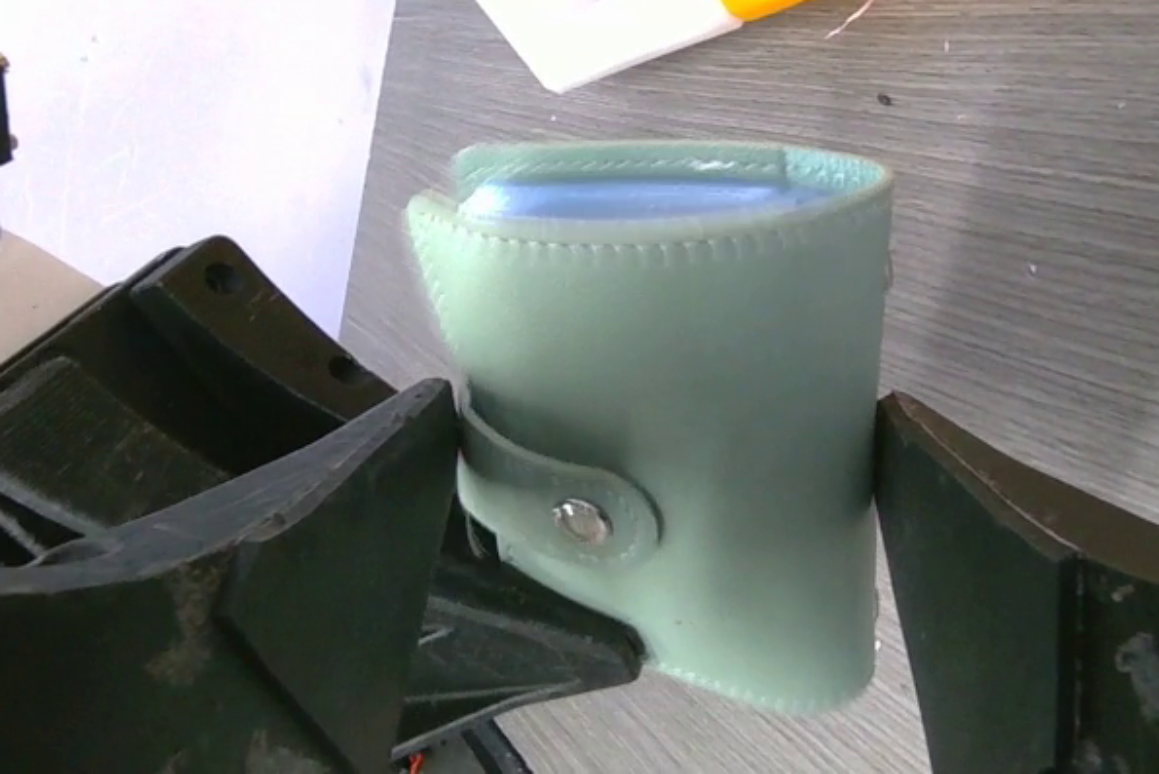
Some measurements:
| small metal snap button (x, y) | (x=583, y=519) |
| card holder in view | yes |
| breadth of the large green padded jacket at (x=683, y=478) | not in frame |
